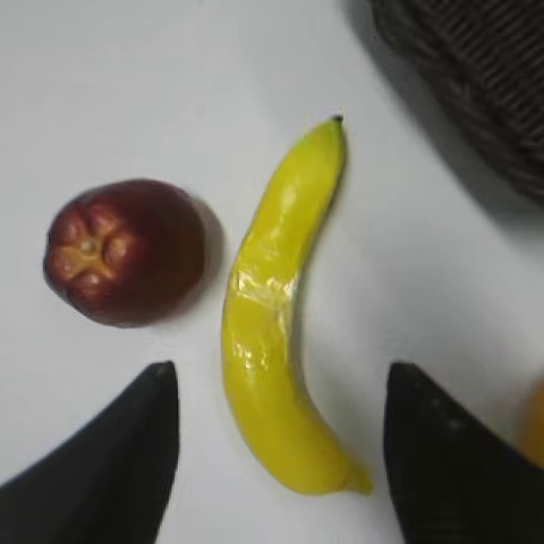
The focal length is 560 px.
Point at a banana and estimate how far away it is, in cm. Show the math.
Location: (286, 433)
Opposite edges: (277, 170), (302, 493)
Apparent span = √((302 - 277)² + (493 - 170)²) = 324 px
True span ≈ 14.6 cm
Depth = focal length · true span / apparent span = 560 · 14.6 / 324 = 25.2 cm
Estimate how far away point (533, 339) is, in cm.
26.4
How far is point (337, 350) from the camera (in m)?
0.271
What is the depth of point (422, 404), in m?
0.098
